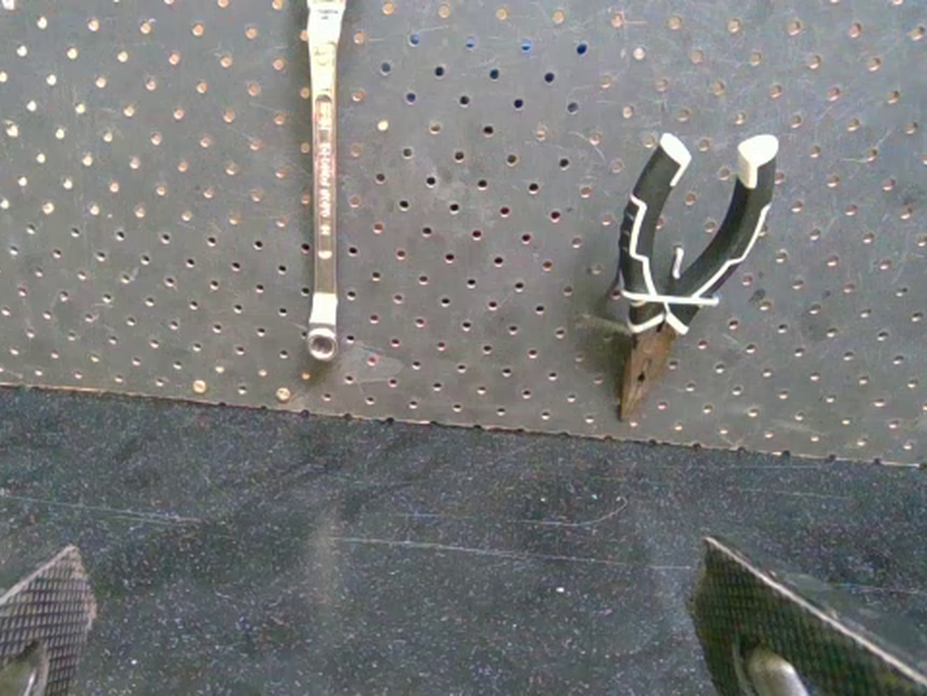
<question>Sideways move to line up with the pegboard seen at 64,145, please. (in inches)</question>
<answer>7.2 inches left</answer>
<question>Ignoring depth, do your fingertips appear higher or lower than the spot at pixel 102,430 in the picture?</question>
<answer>lower</answer>
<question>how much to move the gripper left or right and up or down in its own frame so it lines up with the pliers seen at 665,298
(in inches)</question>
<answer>4.9 inches right; 1.5 inches down</answer>
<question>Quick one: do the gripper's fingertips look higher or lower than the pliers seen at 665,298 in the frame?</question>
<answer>lower</answer>
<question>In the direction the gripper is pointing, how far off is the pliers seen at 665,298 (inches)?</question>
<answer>8.5 inches</answer>
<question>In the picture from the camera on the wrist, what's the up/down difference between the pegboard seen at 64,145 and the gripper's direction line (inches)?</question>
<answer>0.9 inches up</answer>
